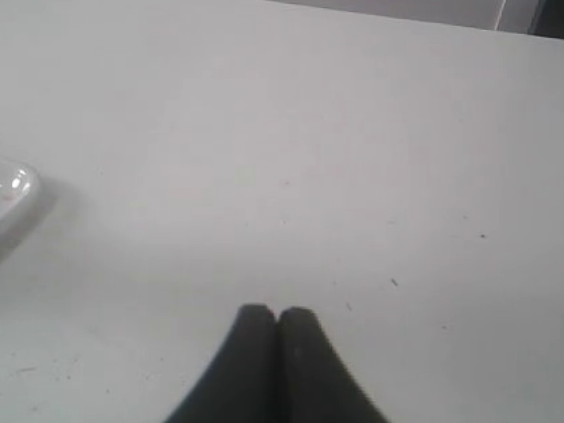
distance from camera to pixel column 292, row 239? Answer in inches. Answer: 15.6 in
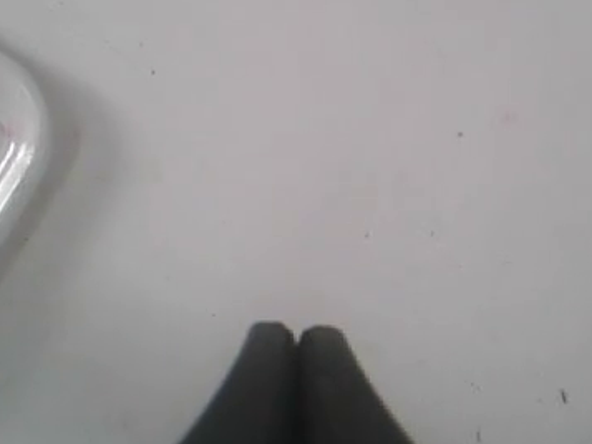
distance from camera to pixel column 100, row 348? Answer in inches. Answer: 12.0 in
